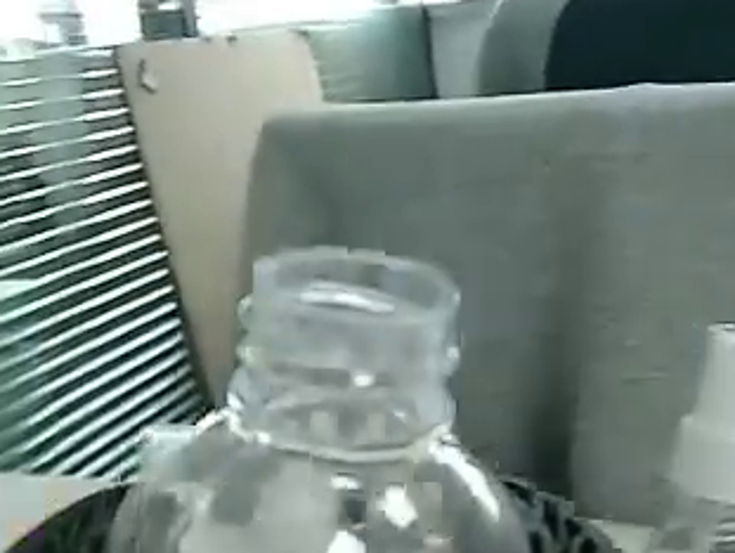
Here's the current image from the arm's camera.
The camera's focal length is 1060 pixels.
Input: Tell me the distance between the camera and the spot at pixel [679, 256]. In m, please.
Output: 0.488
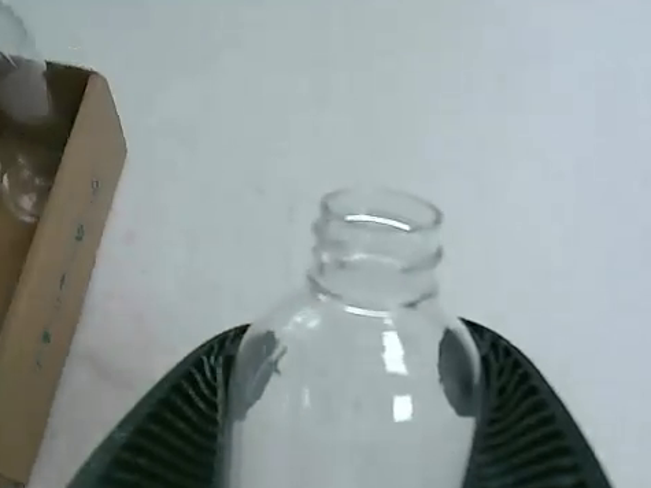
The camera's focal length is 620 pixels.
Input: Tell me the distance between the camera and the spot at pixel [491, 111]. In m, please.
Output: 0.398
